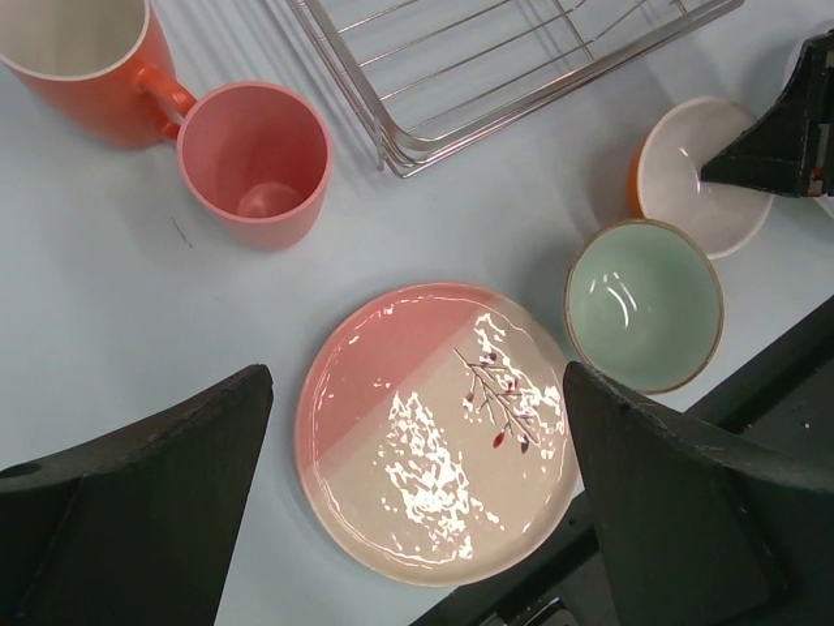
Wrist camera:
right or left: where does the cream-and-pink plate at (437, 431) have to go to get to the handled cup at (78, 59)?
left
If you start at the handled cup at (78, 59) and move toward the cream-and-pink plate at (437, 431) in the picture, do you go down or up?
down
Which side of the image would the cream-and-pink plate at (437, 431) move toward on its way to the paler cup at (254, 163), the left or the right?
left
To get the paler cup at (254, 163) onto the cream-and-pink plate at (437, 431), is the required image direction down or up?
down
